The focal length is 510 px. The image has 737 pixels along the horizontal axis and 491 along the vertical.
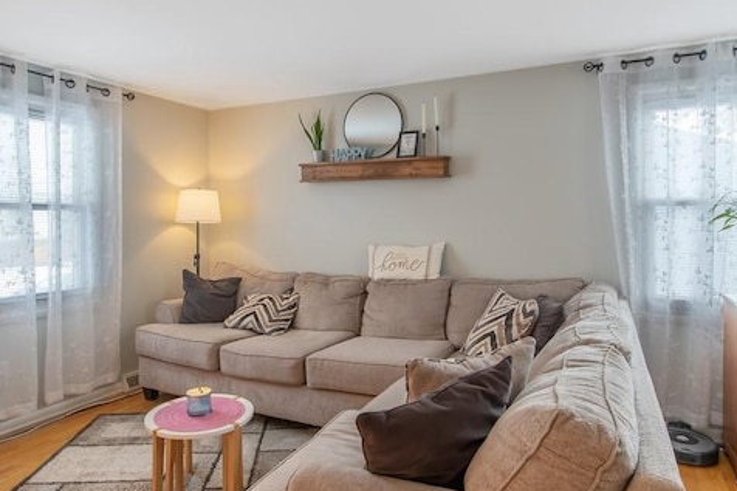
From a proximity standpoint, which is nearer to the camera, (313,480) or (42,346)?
(313,480)

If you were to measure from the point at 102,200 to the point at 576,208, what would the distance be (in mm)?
3215

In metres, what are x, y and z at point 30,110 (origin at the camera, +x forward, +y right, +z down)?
(3.13, -2.14, -0.85)

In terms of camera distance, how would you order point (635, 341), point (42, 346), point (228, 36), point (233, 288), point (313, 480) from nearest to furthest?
point (313, 480) < point (635, 341) < point (228, 36) < point (42, 346) < point (233, 288)

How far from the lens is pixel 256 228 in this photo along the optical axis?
435cm

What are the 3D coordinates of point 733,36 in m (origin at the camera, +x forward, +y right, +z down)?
(2.87, 1.99, -1.15)

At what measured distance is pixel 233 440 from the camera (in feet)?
6.99

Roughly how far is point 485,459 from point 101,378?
323cm

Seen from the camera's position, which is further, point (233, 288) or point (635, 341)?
point (233, 288)

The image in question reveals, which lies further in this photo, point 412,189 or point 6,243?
point 412,189

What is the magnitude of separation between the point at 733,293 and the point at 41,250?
13.5ft

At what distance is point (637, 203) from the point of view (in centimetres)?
315

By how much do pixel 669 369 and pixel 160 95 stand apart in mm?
4036

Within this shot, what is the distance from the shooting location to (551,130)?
3.37 m

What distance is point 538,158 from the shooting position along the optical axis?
11.2 ft

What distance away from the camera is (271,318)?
11.7 feet

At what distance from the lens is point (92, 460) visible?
8.81 feet

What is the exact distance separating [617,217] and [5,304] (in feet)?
12.2

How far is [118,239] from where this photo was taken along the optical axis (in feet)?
11.9

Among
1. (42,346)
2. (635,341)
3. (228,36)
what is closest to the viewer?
(635,341)

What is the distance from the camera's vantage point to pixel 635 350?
6.29 feet

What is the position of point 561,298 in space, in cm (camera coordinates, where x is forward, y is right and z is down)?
(310, 113, 31)

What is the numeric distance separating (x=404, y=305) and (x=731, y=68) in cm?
230
